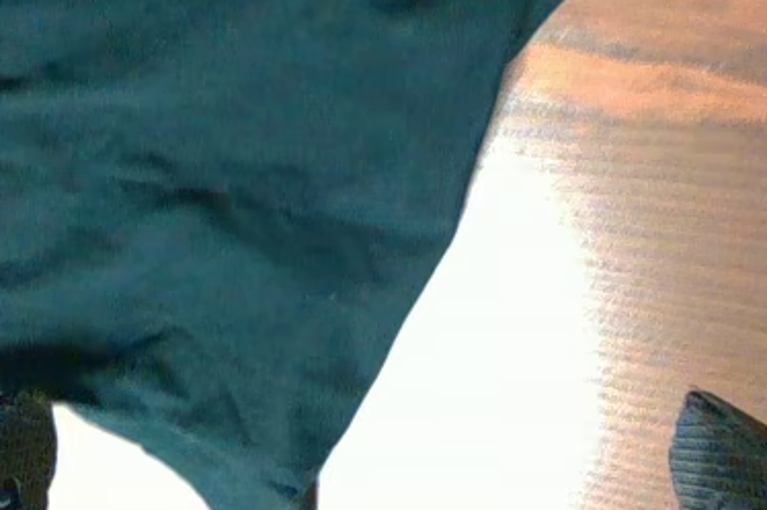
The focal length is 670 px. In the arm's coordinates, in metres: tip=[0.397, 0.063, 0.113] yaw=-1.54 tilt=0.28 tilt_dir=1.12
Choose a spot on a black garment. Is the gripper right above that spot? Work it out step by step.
Black garment: at (111, 56)
Where the gripper would land: (461, 195)
Error right in the image ≈ -0.120 m
Error up in the image ≈ 0.041 m
Image right, in the arm's axes = (cos(yaw), sin(yaw)) = (cos(-1.54), sin(-1.54)) = (0.031, -1.000)
Image up, in the arm's axes = (-sin(yaw), cos(yaw)) = (1.000, 0.031)
Move = error right × image right + error up × image up = -0.120 × (0.031, -1.000) + 0.041 × (1.000, 0.031) = (0.037, 0.121) m
Target = tip + move = (0.397, 0.063) + (0.037, 0.121) = (0.434, 0.184) m
Distance to move = √(0.037² + 0.121²) = 0.127 m
Lined up (within 0.02 m)? 0.127 ≥ 0.02, so no
